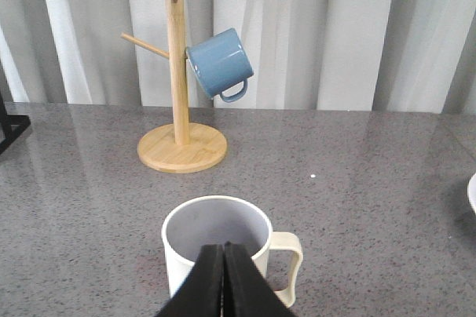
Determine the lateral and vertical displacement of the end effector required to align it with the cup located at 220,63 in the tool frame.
0.1 inches to the left / 1.5 inches up.
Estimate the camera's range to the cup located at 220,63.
18.9 inches.
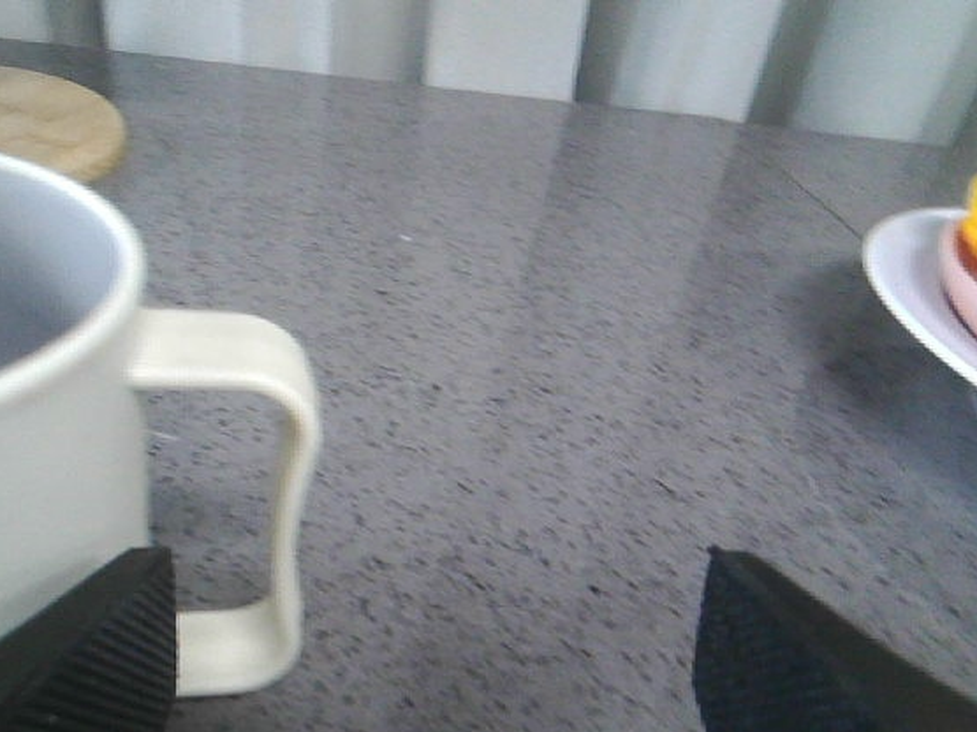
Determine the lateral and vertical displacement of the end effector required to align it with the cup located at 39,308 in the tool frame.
2.8 inches to the left / 1.3 inches up.
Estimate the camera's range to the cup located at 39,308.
6.0 inches.
